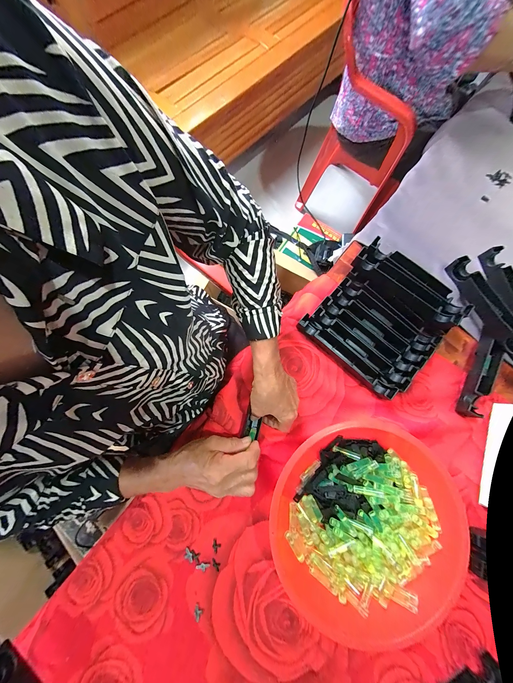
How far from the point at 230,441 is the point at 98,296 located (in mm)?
239

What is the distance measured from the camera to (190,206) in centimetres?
21.7

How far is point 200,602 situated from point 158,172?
555 mm

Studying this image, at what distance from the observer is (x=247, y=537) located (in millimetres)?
339

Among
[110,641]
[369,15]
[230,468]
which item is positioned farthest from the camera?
[369,15]

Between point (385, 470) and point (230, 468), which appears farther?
point (385, 470)

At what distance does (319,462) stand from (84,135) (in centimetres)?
43.8

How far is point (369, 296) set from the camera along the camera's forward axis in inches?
15.45

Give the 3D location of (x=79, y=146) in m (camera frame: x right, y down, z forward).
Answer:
(-0.111, -0.122, 0.139)

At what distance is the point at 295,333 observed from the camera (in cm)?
40.1

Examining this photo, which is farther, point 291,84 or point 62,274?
point 291,84

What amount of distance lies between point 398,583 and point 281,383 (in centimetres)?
31.0

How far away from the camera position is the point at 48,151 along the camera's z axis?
0.427ft

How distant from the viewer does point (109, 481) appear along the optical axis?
287 mm

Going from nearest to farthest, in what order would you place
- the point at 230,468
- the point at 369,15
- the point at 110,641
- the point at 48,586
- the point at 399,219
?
the point at 230,468 < the point at 110,641 < the point at 399,219 < the point at 369,15 < the point at 48,586

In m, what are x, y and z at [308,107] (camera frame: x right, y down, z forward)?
(0.261, -1.176, 1.119)

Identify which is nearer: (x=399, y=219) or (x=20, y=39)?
(x=20, y=39)

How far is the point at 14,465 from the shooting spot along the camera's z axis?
0.186m

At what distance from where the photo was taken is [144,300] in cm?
20.1

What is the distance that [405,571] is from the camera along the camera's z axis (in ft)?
0.977

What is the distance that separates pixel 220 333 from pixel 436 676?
59.8 cm

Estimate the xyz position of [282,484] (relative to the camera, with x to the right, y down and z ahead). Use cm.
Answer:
(3.5, 19.1, 29.6)

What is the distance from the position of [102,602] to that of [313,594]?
316 millimetres
